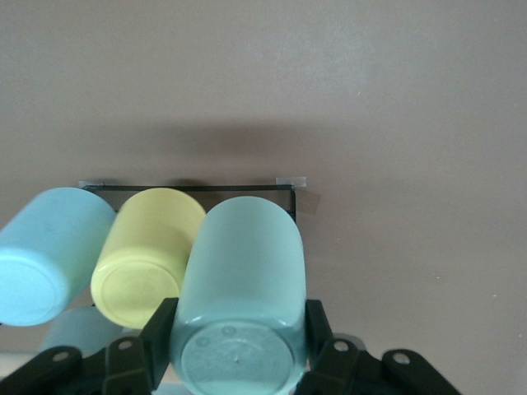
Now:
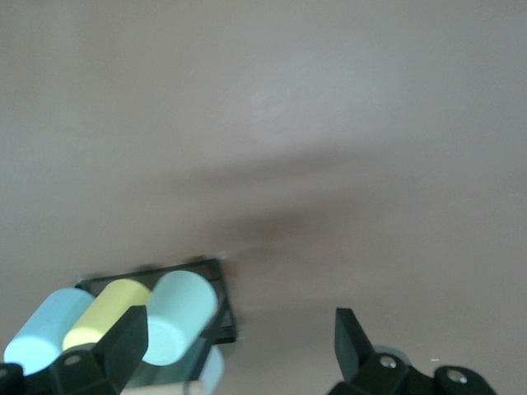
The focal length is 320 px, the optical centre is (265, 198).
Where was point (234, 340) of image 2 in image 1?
hidden
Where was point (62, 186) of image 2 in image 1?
[76, 30]
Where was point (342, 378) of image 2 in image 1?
on the gripper
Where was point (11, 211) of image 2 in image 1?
out of view
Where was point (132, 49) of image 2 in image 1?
out of view
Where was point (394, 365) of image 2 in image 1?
on the gripper
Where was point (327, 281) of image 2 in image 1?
[433, 241]
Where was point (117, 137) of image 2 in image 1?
out of view
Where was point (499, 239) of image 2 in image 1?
out of view
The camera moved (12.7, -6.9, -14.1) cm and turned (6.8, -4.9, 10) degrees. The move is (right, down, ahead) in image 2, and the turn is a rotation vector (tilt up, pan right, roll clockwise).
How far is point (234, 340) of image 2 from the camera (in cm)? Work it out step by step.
Same point in image 1: hidden, so can't triangulate
Depth by eye ≈ 48.0 cm
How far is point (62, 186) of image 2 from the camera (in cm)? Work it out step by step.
Same point in image 1: (76, 30)
Lens distortion: small
Without the rotation = (76, 30) rotated by (-6.8, 4.9, -10) degrees = (98, 111)
Shift in y = 111 - 186 = -75 px
Pixels from centre = 111 - 198 = -87 px
Depth = (focal length × move down - pixels from centre × move ahead) / shift = (320 × (-6.9) - (-87) × (-14.1)) / (-75) = (-2208 - 1226.7) / (-75) = -3434.7 / (-75) = 45.8 cm
